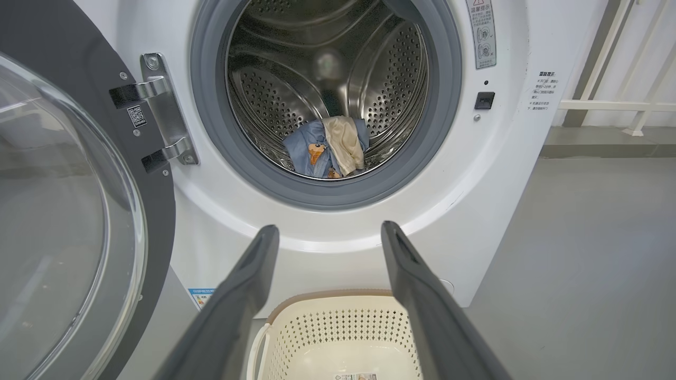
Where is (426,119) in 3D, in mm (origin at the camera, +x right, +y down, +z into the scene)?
(117, -87, 339)

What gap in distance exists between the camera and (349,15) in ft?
1.717

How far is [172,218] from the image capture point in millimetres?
310

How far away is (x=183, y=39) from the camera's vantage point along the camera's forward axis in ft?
0.864

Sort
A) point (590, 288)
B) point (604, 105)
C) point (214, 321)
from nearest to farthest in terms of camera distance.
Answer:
point (214, 321), point (590, 288), point (604, 105)

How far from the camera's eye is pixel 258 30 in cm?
54.4

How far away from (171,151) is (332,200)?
216 millimetres

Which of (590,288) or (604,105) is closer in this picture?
(590,288)

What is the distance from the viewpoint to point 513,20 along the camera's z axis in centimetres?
26.3

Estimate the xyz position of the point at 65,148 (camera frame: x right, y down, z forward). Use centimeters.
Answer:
(-20.9, -2.9, 18.9)

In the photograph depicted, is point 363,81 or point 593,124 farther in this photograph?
point 593,124

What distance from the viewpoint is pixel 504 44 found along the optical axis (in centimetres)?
27.9

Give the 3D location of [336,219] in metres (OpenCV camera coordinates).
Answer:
(-0.002, 0.053, 0.407)

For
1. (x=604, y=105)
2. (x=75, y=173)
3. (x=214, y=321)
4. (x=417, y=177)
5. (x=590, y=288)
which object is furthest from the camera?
(x=604, y=105)

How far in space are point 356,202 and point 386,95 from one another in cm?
36.1

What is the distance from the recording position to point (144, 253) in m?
0.196

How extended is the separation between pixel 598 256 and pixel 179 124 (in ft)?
3.235

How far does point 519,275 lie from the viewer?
0.618 m

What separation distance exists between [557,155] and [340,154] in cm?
119.3

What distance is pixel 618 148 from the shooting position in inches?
45.56

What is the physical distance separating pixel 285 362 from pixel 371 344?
161 mm

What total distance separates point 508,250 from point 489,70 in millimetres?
573

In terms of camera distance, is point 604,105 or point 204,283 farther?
point 604,105
